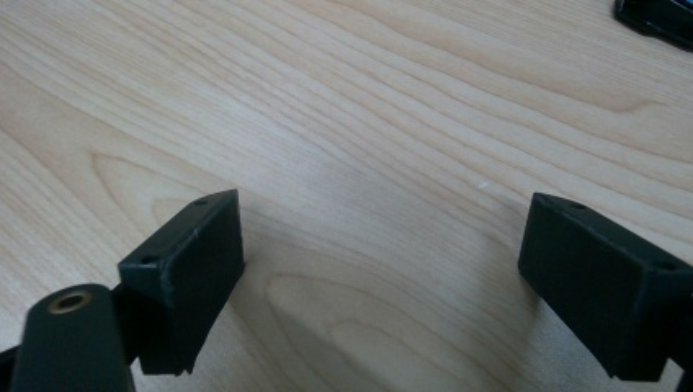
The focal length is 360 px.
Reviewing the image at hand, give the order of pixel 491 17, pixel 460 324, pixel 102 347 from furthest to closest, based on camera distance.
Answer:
pixel 491 17
pixel 460 324
pixel 102 347

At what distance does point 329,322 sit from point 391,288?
0.064 ft

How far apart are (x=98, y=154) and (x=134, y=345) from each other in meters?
0.085

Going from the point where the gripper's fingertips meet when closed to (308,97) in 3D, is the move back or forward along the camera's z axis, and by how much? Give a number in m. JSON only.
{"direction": "forward", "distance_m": 0.019}

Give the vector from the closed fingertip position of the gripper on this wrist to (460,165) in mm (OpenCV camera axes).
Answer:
(29, -16, 4)

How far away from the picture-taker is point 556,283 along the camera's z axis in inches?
3.04

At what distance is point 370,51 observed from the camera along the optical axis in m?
0.142

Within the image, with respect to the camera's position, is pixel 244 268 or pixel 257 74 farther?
pixel 257 74

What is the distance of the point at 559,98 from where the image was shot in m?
0.130

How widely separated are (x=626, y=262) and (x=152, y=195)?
0.122 meters

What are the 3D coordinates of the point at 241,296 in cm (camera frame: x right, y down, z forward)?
(-2.9, 2.8, 9.9)

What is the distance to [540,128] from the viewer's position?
12.4 centimetres

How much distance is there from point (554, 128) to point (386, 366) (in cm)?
9.8

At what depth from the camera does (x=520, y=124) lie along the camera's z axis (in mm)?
125

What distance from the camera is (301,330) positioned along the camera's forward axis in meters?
0.094

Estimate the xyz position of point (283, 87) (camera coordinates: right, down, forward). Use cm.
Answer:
(-2.3, -4.1, 13.4)

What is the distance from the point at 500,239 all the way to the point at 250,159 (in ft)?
0.272

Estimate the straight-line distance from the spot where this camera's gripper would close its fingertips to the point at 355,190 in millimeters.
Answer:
10

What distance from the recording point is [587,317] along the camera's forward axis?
6.9 cm

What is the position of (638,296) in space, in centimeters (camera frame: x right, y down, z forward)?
(4.9, 1.7, 5.9)

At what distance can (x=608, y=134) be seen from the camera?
12.3 cm

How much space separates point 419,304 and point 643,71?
0.130 metres

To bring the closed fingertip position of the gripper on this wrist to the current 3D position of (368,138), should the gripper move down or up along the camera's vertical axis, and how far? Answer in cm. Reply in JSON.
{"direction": "up", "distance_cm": 2.6}

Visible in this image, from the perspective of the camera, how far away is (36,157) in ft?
0.393

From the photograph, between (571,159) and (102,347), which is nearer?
(102,347)

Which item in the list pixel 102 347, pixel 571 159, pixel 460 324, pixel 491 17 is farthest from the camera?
pixel 491 17

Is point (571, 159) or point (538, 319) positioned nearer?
point (538, 319)
